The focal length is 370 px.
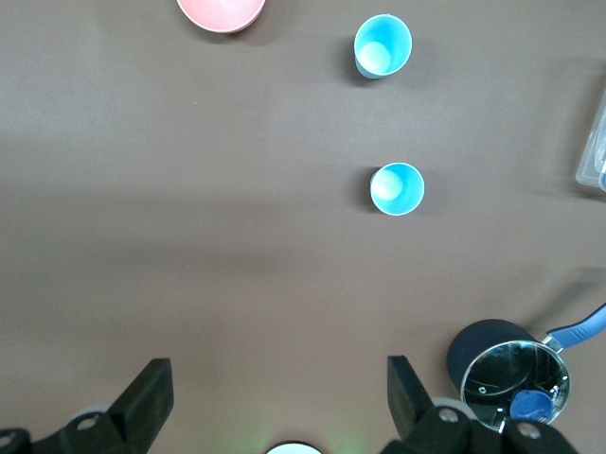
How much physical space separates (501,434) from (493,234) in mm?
578

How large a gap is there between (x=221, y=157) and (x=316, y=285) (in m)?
0.272

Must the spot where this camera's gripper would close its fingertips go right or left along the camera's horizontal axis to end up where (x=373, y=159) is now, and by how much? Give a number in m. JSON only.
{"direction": "right", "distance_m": 0.122}

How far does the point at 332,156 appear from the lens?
0.599 m

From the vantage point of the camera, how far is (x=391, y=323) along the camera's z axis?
656 millimetres

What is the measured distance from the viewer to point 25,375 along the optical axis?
70.9 centimetres

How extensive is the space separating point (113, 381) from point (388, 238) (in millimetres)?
591

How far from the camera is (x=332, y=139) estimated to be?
1.946 feet

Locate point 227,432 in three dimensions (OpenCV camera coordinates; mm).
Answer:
(-154, 404, 719)

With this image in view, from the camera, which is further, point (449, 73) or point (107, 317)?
point (107, 317)

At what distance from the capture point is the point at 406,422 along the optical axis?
120 millimetres

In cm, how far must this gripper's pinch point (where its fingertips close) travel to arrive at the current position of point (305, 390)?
58.2

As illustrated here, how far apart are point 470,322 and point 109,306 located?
655 mm

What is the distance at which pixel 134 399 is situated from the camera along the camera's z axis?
0.118m

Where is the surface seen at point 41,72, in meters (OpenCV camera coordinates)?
(-0.427, -0.253, 0.587)

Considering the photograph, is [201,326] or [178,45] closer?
[178,45]

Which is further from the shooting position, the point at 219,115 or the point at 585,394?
the point at 585,394

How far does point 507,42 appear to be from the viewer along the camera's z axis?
551 millimetres

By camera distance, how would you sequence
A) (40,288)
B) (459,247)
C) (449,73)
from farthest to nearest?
1. (40,288)
2. (459,247)
3. (449,73)

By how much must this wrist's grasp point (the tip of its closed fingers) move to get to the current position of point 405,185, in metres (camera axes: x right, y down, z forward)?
(0.172, -0.128, 0.425)

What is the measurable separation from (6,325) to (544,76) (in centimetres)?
103.2

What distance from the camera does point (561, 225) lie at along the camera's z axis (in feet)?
1.988

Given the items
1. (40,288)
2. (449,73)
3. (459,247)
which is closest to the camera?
(449,73)

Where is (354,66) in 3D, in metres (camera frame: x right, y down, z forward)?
(0.077, -0.252, 0.568)

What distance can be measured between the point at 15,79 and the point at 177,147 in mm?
281

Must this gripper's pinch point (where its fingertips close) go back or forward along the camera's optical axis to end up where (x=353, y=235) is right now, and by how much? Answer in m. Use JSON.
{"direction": "forward", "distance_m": 0.461}

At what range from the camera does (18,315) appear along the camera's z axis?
2.234ft
